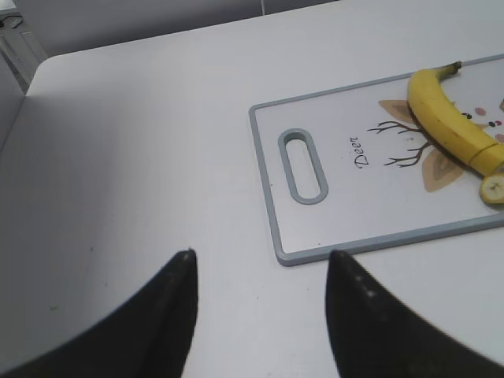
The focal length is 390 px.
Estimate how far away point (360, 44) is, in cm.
54.9
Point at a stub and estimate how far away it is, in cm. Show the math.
Location: (493, 190)
Edge pixels: (491, 176), (491, 205)
Size in pixels = 205 - 176 = 29 px
Actual size ~ 2.7 cm
Distance from the camera = focal length * actual size / size in pixels = 390 * 2.7 / 29 = 36.3 cm
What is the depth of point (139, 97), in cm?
52.8
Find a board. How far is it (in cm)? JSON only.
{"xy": [347, 213], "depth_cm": 37.7}
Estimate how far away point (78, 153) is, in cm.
47.4
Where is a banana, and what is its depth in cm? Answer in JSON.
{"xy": [448, 118], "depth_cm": 39.1}
